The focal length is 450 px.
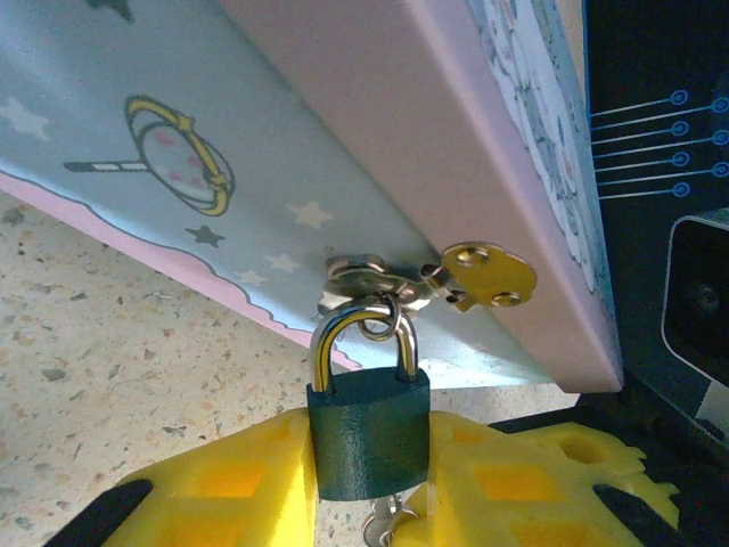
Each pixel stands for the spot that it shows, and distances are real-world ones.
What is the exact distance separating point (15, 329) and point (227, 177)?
0.06 m

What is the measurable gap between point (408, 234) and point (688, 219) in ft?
0.28

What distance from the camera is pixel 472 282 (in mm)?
79

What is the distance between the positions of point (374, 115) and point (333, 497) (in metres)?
0.07

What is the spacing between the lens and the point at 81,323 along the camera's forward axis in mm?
102

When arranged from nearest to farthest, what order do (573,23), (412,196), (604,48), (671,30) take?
(412,196), (573,23), (671,30), (604,48)

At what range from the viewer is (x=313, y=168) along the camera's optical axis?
63mm

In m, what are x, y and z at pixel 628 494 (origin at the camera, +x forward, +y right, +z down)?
(0.061, 0.036, 0.031)

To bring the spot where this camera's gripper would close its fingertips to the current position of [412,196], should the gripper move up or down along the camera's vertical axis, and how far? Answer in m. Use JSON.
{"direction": "up", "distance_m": 0.045}

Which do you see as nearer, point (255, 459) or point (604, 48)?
point (255, 459)

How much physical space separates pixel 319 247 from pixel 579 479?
56mm

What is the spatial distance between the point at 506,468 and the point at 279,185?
2.23 inches

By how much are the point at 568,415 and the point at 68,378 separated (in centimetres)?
13.2

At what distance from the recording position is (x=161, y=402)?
0.383ft

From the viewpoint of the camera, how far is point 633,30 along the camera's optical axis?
21.71 inches

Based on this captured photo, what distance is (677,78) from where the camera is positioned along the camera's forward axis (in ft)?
1.73

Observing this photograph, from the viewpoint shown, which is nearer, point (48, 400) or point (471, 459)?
point (471, 459)

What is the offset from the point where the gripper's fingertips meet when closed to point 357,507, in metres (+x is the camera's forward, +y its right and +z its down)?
(0.086, -0.004, 0.061)

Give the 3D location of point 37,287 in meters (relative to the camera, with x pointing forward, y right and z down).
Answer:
(0.095, -0.071, 0.003)

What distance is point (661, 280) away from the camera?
554 millimetres

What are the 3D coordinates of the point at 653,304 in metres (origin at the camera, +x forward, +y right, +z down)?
(0.560, 0.369, 0.041)

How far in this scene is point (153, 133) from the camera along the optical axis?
62 millimetres

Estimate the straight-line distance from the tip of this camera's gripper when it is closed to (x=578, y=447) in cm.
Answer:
6.1

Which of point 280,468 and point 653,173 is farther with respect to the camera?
point 653,173

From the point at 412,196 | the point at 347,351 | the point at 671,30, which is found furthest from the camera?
the point at 671,30

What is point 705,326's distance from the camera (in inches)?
4.58

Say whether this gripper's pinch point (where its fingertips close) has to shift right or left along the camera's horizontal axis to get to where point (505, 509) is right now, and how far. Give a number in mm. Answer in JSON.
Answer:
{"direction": "right", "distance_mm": 17}
